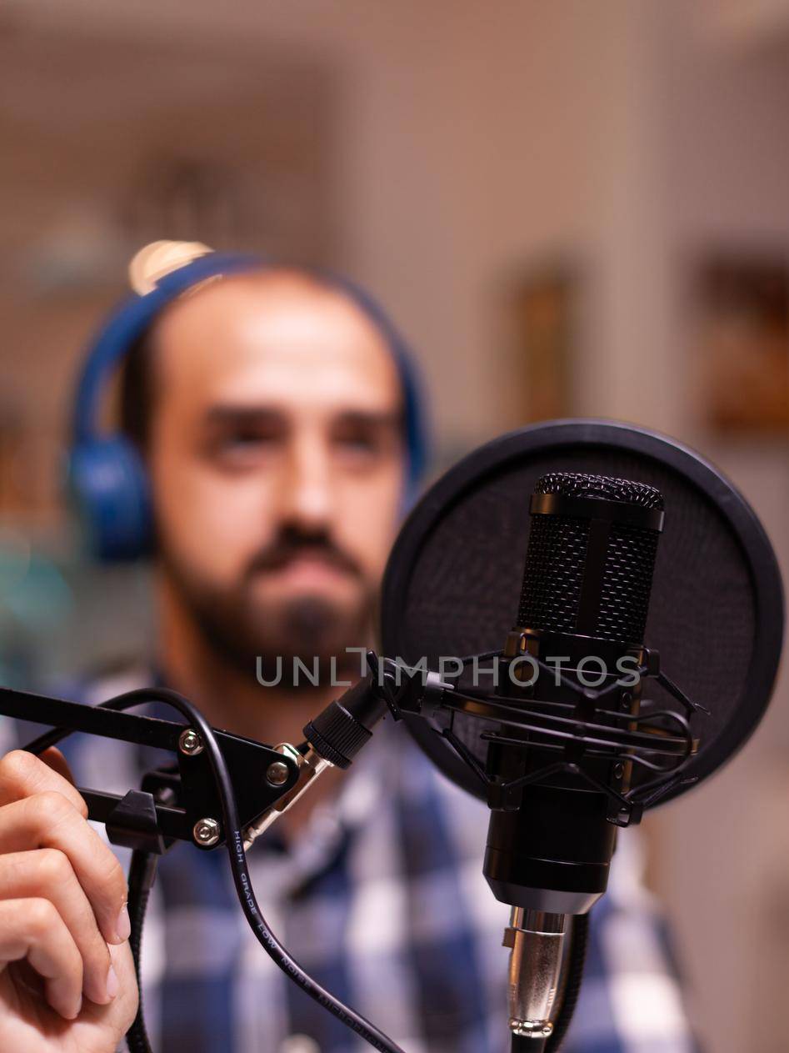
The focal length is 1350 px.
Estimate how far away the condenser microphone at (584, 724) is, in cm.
40.7
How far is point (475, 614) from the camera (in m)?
0.470
